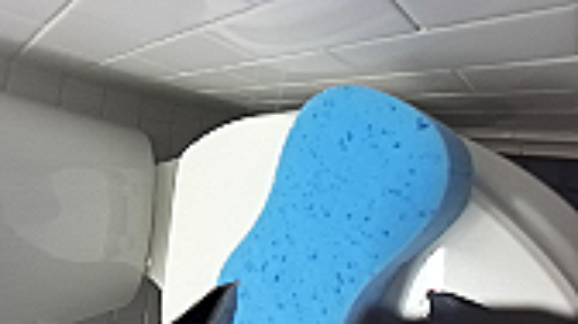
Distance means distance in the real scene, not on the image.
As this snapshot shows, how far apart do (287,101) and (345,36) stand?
272 millimetres

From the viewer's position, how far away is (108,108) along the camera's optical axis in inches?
25.03

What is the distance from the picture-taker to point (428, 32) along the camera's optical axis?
0.20 m

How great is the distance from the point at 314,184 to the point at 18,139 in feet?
1.55

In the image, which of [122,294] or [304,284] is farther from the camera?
[122,294]

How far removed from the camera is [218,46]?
29.9cm

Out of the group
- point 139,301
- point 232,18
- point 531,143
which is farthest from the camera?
point 139,301

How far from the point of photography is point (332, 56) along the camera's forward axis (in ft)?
0.91

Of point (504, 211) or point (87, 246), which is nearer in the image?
point (504, 211)

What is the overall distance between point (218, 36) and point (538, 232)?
0.28 metres

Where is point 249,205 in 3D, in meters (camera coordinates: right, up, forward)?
(-0.036, -0.046, 0.343)

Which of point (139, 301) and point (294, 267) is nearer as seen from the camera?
point (294, 267)

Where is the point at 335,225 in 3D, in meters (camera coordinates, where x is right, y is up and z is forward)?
(0.034, -0.038, 0.187)

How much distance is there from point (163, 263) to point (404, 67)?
1.630 ft

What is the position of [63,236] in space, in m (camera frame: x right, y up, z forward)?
(-0.340, -0.111, 0.468)

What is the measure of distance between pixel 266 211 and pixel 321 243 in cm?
5.3

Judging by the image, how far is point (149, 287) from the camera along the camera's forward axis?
73.4 centimetres

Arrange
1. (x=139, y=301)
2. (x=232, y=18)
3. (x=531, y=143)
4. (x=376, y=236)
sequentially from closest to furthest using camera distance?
1. (x=376, y=236)
2. (x=232, y=18)
3. (x=531, y=143)
4. (x=139, y=301)

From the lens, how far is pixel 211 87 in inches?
19.26

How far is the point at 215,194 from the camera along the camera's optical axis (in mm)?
387

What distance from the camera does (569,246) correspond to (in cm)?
18.2

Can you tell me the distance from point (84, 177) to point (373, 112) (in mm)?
488

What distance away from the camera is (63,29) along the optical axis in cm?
31.8
